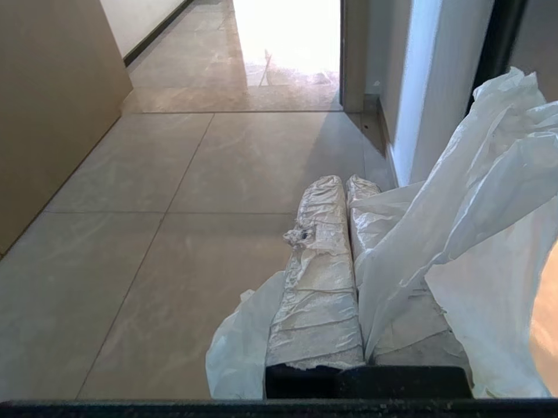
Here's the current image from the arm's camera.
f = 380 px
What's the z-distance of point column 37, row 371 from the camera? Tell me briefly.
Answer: Measured from the camera, point column 37, row 371 is 83.2 centimeters away.
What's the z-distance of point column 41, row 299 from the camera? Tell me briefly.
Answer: Measured from the camera, point column 41, row 299 is 97.4 centimeters away.
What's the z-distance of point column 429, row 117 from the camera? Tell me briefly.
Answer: Measured from the camera, point column 429, row 117 is 81.8 centimeters away.
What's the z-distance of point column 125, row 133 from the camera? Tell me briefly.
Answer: Measured from the camera, point column 125, row 133 is 154.9 centimeters away.
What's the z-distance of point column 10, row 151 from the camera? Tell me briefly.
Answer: Measured from the camera, point column 10, row 151 is 111.4 centimeters away.
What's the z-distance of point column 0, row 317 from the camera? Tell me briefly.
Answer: Measured from the camera, point column 0, row 317 is 94.8 centimeters away.
